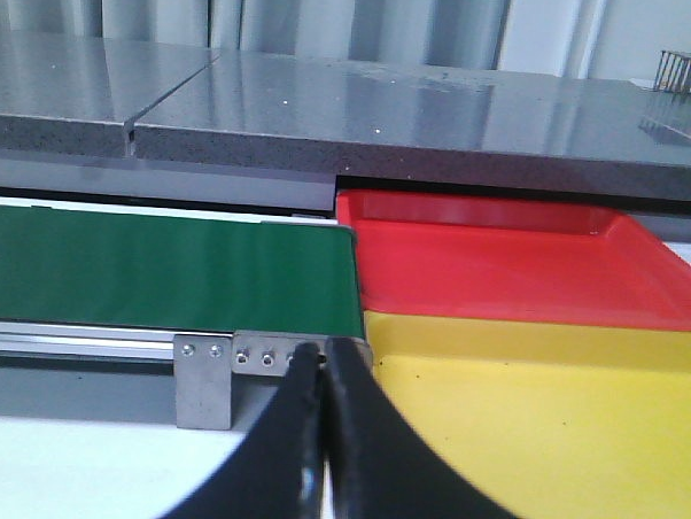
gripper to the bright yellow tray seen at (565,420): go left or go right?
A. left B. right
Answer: B
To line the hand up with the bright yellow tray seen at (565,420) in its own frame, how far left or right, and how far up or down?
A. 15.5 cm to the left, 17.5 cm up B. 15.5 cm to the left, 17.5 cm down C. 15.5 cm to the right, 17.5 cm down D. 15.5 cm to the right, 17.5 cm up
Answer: C
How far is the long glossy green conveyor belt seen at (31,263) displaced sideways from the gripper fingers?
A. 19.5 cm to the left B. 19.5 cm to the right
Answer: A
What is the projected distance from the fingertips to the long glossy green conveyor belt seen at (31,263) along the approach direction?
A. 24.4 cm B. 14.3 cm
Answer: A
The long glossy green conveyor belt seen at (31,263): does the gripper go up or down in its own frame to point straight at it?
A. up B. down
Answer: B
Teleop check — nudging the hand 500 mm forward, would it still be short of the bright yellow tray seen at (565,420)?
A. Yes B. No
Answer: B
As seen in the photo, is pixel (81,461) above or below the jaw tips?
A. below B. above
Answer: A
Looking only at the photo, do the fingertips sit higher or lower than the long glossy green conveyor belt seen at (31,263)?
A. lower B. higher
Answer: A
